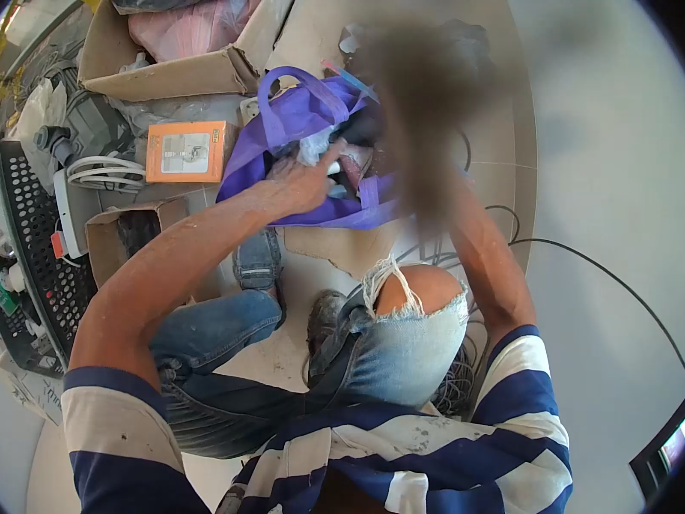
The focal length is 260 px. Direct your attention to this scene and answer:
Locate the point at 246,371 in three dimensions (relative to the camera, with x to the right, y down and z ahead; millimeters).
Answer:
(-286, 346, 704)

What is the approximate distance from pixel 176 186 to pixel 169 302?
0.413m

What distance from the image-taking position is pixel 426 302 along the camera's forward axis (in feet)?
0.705

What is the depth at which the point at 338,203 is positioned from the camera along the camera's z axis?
419 millimetres

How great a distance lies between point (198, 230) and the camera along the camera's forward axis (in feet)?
0.731

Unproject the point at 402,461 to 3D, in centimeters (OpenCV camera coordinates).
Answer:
(5.5, 17.5, 17.2)

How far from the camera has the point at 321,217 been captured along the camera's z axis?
40.3 centimetres

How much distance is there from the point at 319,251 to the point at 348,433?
0.430m

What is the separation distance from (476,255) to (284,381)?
2.254 feet

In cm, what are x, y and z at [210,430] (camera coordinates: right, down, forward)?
(-16.2, 22.1, 24.8)

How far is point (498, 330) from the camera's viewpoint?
0.913 feet

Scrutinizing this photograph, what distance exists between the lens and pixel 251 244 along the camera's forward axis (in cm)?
55.0

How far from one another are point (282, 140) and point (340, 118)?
0.079 metres

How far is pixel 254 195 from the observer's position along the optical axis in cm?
29.0

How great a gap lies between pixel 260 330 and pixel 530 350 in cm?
43.7

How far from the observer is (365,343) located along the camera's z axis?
254 millimetres

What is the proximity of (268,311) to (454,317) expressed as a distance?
383 millimetres

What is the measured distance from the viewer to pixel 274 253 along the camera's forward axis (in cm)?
55.8
